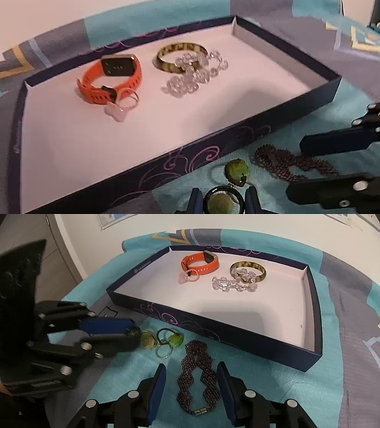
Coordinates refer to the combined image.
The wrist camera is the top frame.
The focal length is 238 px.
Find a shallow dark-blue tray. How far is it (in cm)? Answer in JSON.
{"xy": [181, 161], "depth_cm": 15.0}
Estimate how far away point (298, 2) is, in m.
0.466
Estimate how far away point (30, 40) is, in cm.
24.3
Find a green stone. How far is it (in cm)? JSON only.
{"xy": [223, 206], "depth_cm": 14.0}
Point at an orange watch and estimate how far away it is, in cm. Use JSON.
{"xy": [112, 78], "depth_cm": 24.1}
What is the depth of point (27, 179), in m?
0.136
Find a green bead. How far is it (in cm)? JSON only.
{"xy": [236, 172], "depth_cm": 16.1}
